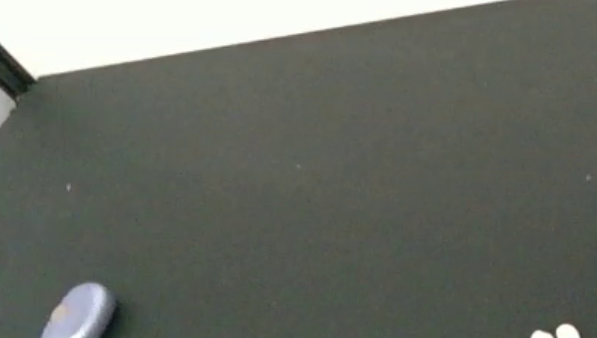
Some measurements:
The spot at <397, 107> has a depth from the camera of 56.9 centimeters.
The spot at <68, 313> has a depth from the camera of 53.9 centimeters.
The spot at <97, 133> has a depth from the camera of 76.7 centimeters.
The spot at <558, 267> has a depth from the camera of 39.7 centimeters.
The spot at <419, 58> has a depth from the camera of 60.1 centimeters.
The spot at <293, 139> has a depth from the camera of 60.4 centimeters.
